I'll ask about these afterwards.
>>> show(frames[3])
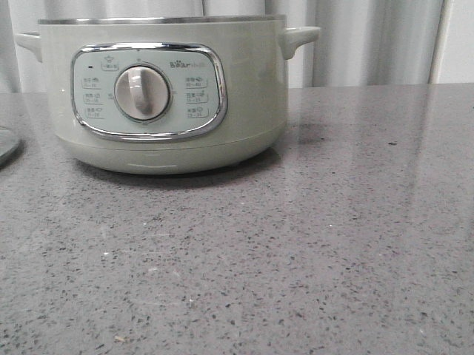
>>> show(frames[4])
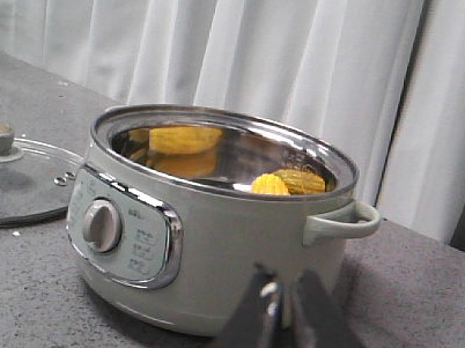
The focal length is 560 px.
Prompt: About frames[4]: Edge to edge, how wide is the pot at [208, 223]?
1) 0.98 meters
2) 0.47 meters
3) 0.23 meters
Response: 3

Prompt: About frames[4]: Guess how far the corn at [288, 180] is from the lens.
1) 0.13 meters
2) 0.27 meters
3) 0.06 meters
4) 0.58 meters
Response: 4

